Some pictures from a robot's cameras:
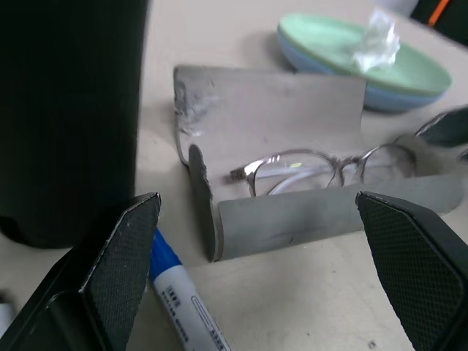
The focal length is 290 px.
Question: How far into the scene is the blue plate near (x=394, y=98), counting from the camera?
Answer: 9.6 inches.

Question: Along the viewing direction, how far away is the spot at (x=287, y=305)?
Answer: 4.8 inches.

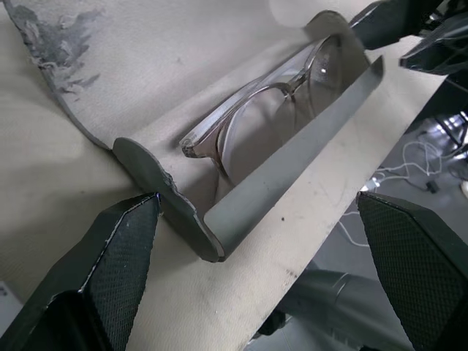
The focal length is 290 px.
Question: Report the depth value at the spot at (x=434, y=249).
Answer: 2.5 inches.

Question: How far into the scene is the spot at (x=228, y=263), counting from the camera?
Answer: 4.7 inches.

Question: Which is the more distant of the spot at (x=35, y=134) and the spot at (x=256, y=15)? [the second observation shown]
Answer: The spot at (x=256, y=15).

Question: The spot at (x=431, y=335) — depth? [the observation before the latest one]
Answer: 2.5 inches.

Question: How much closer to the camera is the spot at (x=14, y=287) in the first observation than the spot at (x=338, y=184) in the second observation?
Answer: 2.8 inches.

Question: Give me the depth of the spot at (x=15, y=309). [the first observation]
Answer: 3.9 inches.

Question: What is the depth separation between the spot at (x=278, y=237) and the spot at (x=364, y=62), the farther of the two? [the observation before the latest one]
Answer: 6.1 inches.

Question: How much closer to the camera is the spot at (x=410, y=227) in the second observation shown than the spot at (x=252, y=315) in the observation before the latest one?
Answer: 1.7 inches.

